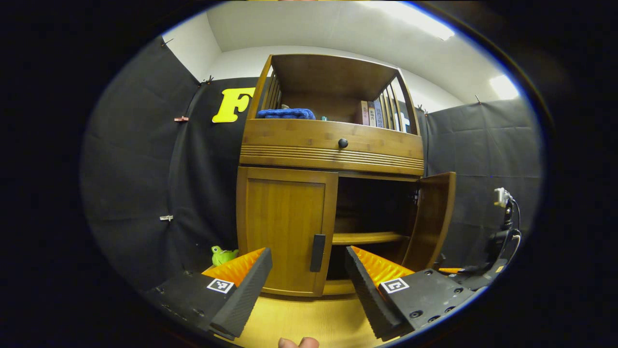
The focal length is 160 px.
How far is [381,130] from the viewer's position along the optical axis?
0.409 m

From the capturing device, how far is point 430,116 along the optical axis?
3.286 feet

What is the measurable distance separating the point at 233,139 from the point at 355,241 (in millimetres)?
876

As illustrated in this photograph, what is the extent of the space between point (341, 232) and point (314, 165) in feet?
0.948

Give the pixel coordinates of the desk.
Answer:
[309, 318]

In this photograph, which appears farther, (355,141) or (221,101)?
(221,101)

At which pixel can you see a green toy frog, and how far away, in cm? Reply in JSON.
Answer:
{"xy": [222, 254], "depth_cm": 50.4}

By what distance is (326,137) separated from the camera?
413 mm

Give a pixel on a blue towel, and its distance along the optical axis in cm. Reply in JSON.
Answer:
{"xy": [285, 114], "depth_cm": 46.8}

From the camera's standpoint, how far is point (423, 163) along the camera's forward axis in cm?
38.8

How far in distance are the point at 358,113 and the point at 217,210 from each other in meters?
1.039

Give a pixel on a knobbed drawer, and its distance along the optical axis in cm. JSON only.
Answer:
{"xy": [342, 143], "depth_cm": 38.9}

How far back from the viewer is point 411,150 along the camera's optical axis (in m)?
0.397

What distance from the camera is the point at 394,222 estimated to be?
515 millimetres

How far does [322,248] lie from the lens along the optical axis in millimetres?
371

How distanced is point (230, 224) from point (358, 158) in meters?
0.857

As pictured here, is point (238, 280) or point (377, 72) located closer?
point (238, 280)

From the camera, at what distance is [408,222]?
41.7 centimetres

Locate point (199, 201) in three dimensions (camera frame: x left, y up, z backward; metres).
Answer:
(0.685, -0.180, -0.795)

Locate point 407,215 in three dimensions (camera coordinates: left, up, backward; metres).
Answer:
(-0.340, -0.153, -0.433)

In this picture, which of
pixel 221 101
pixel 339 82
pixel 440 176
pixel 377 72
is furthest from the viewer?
pixel 221 101
